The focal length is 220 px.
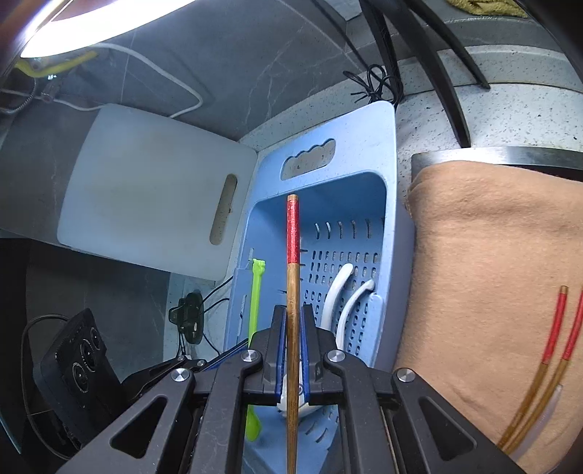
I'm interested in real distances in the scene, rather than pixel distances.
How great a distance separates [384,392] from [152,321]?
2.333ft

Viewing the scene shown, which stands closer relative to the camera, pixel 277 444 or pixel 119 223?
pixel 277 444

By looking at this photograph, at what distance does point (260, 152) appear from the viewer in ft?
1.424

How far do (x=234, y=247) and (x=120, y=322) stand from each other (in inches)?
18.11

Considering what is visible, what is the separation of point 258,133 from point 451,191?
1.155 feet

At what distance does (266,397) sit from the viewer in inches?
2.51

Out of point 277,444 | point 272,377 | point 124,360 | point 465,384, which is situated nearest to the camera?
point 272,377

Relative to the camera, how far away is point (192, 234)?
0.385 meters

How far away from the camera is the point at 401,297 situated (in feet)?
0.453

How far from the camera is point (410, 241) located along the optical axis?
14.8 cm

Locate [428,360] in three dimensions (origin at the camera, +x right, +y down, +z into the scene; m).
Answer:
(0.091, 0.072, 0.120)

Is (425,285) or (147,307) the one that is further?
(147,307)

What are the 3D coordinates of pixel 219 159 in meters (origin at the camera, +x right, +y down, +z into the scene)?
(-0.143, -0.182, 0.395)

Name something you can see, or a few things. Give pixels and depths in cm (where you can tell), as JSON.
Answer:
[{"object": "tan cloth", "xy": [492, 255]}, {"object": "loose chopsticks", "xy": [554, 328]}, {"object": "chopstick", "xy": [293, 292], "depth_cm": 12.6}]

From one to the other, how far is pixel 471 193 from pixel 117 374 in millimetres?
875

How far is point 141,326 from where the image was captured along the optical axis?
1.803ft

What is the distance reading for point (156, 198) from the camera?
338 mm

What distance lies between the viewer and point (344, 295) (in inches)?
8.47
